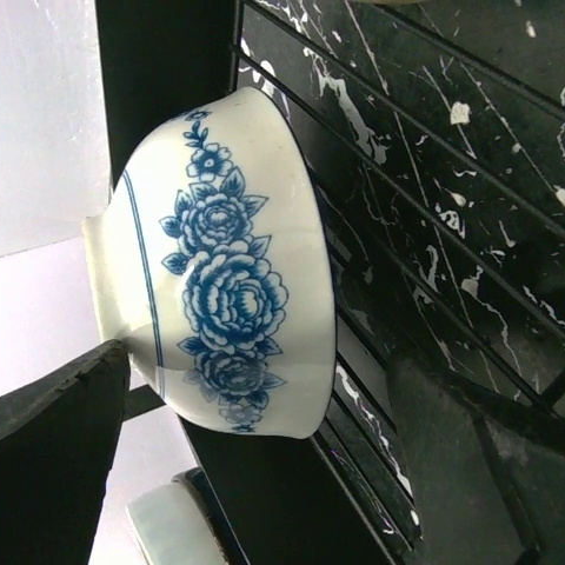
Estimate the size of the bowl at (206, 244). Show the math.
Real size: about 8.9 cm
Edges: (182, 115), (237, 432)
Size in pixels = sqrt((237 - 182)^2 + (432 - 115)^2) = 322 px
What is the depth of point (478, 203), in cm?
13.9
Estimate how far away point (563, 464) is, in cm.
6.2
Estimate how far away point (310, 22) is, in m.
0.179
